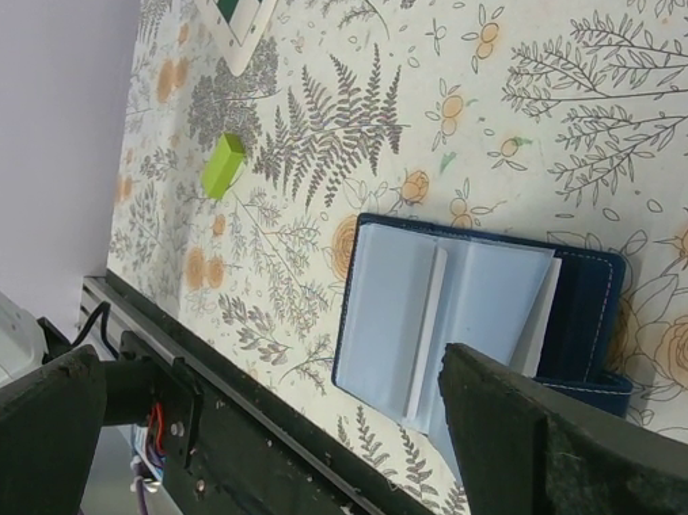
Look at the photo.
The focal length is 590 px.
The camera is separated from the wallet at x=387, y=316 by thirty-one centimetres.
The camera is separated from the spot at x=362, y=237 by thirty-three centimetres.
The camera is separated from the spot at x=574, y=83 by twenty-five centimetres.
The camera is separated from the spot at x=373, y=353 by thirty-one centimetres.
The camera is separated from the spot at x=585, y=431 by nine centimetres.
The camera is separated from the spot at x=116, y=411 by fifty-one centimetres.
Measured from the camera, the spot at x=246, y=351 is forty-four centimetres away.
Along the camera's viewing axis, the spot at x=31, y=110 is seventy-one centimetres out.
